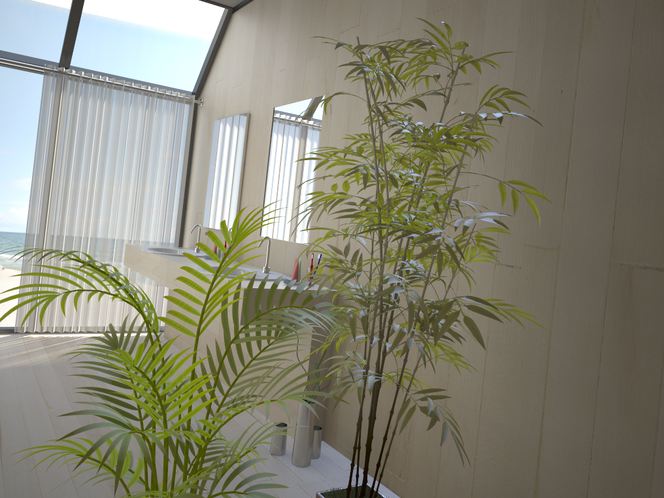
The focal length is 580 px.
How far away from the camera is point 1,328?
453 centimetres

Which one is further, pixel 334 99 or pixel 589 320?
pixel 334 99

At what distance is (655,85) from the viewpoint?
167cm

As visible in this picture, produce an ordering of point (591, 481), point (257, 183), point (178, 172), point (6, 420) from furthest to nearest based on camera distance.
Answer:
point (178, 172)
point (257, 183)
point (6, 420)
point (591, 481)

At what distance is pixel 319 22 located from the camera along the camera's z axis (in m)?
3.37

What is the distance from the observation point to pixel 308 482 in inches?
100

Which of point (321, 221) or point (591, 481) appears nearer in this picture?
point (591, 481)

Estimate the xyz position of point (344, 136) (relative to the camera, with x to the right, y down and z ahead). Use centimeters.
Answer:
(6, -60, 306)

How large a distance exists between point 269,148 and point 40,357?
2.12m

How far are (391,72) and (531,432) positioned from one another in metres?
1.28

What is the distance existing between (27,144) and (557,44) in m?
14.0

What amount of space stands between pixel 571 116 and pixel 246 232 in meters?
1.22

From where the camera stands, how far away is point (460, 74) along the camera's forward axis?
2349mm

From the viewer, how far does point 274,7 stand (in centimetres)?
391

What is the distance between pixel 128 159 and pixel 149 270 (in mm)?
1210

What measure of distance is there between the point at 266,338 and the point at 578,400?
105 cm

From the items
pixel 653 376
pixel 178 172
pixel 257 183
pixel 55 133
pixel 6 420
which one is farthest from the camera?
pixel 178 172

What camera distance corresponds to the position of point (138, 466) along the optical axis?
1.31 meters

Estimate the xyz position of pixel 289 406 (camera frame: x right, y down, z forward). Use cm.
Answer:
(-22, 82, 309)

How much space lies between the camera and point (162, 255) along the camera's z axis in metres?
3.96

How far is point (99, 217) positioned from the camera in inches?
186

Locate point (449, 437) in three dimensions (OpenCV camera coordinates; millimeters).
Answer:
(457, 728, 2287)
